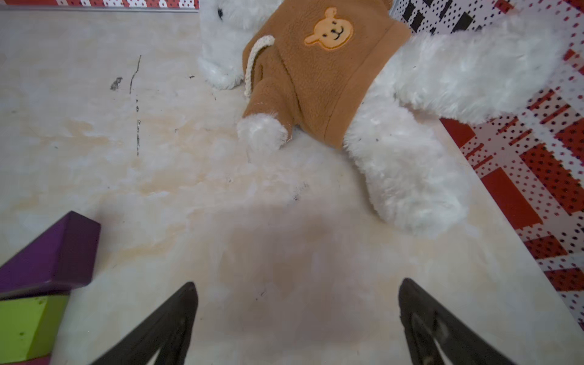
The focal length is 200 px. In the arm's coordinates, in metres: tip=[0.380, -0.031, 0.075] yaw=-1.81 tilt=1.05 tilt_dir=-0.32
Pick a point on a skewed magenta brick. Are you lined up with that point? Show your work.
Skewed magenta brick: pixel (51, 266)
Going straight down, the gripper lands at: (282, 305)
Offset right in the picture ≈ -0.134 m
Offset up in the picture ≈ 0.015 m
Picture right, in the arm's axes = (cos(yaw), sin(yaw)) = (cos(-1.81), sin(-1.81)) = (-0.237, -0.972)
Picture up, in the arm's axes = (-sin(yaw), cos(yaw)) = (0.972, -0.237)
Move = offset right × picture right + offset up × picture up = -0.134 × (-0.237, -0.972) + 0.015 × (0.972, -0.237) = (0.046, 0.127) m
New position = tip + move = (0.380, -0.031) + (0.046, 0.127) = (0.426, 0.096) m
Length of the move = √(0.046² + 0.127²) = 0.135 m
Lined up (within 0.02 m)? 0.135 ≥ 0.02, so no
